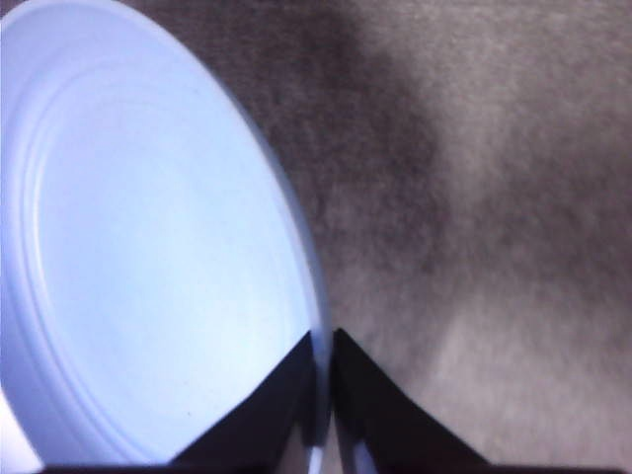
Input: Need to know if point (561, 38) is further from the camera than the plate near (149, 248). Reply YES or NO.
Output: NO
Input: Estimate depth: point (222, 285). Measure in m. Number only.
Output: 0.146
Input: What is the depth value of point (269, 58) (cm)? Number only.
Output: 15.6
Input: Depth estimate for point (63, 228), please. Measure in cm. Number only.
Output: 18.7
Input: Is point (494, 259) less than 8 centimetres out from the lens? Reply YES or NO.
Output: NO
